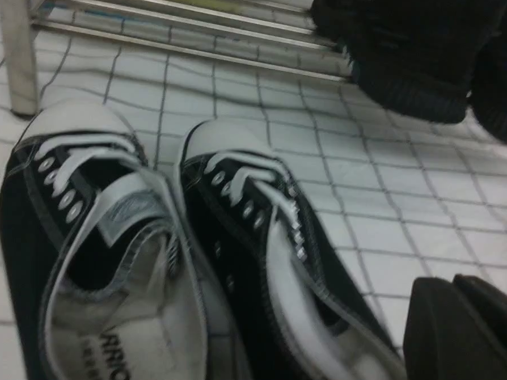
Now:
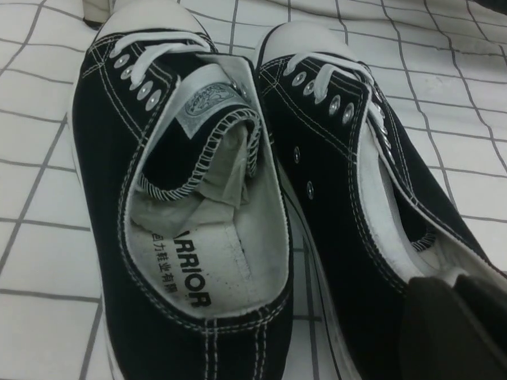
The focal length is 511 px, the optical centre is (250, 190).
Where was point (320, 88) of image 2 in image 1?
[235, 192]
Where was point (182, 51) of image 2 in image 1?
[106, 158]
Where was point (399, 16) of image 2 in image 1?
[316, 105]
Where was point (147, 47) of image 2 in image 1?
[71, 152]
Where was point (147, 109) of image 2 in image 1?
[67, 220]
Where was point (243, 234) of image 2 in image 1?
[168, 326]
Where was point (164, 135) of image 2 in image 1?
[86, 240]
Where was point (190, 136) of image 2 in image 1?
[110, 244]
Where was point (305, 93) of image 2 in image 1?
[223, 193]
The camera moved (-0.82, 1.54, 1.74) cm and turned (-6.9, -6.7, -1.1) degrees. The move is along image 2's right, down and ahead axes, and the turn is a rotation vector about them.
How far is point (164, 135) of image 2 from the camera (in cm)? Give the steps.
Match in image 1: (86, 240)
Lens distortion: small
Without the rotation = (86, 240) rotated by (6.9, 6.7, 1.1) degrees = (150, 175)
Parallax in y = 175 - 135 = 40 px
Pixels from centre = 175 - 190 = -15 px
Depth = (focal length * move down - pixels from centre * move ahead) / parallax = (511 * 1.54 - (-15) * 1.74) / 40 = (786.94 - (-26.1)) / 40 = 813.04 / 40 = 20.3 cm
